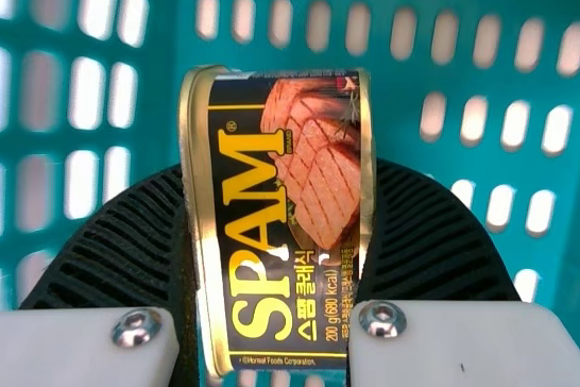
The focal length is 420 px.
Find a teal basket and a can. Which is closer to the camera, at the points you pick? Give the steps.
Teal basket: pixel (501, 29), depth ≈ 18.0 cm
Can: pixel (277, 145), depth ≈ 10.4 cm
Comparison: 10.4 < 18.0
Closer: can
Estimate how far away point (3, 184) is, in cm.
13.0
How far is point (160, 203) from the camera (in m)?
0.109
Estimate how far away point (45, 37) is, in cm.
13.6
